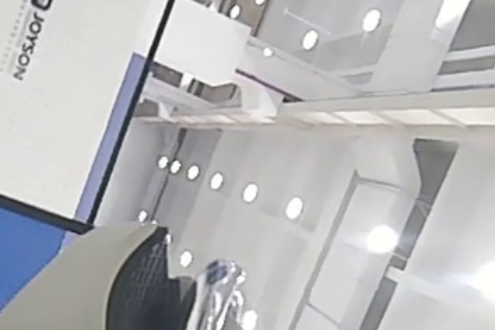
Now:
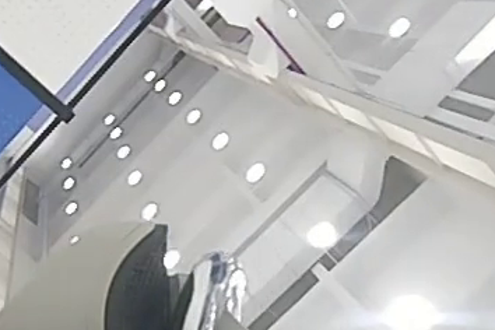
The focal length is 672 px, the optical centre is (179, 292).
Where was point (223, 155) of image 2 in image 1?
[258, 204]
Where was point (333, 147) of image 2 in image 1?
[357, 154]
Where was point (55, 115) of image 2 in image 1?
[76, 234]
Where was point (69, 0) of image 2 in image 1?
[52, 132]
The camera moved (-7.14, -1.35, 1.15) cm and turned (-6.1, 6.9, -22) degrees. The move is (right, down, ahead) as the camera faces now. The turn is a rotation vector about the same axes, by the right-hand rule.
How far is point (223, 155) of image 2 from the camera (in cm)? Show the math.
Same point in image 1: (258, 204)
Lens distortion: small
Corrected for the turn = (258, 204) rotated by (6.1, -6.9, 22) degrees = (220, 154)
Shift in x = 220 − 223 = -3 px, too small to triangulate
Depth ≈ 1245.8 cm
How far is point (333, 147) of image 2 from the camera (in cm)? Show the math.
Same point in image 1: (357, 154)
Lens distortion: small
Corrected for the turn = (357, 154) rotated by (6.1, -6.9, 22) degrees = (329, 146)
Shift in x = 329 − 333 = -4 px, too small to triangulate
Depth ≈ 1110.6 cm
